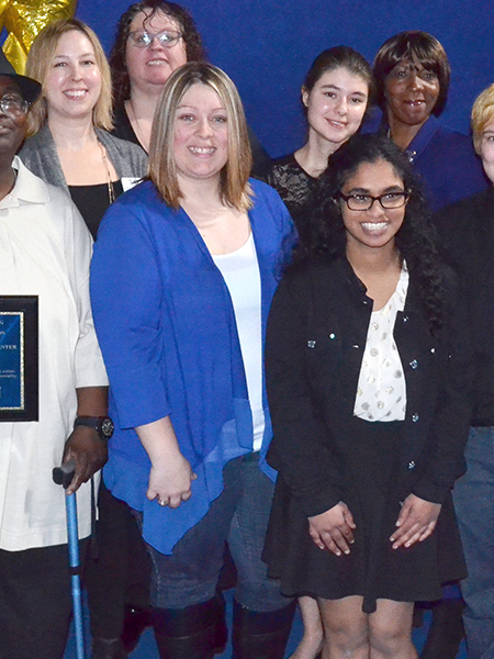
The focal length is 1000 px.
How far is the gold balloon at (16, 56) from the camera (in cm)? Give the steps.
Edges: (6, 37), (26, 71)
Actual span ≈ 15.1 cm
Apparent span = √((26 − 6)² + (71 − 37)²) = 39 px
Depth = focal length × actual span ÷ apparent span = 1000 × 15.1 ÷ 39 = 387.2 cm
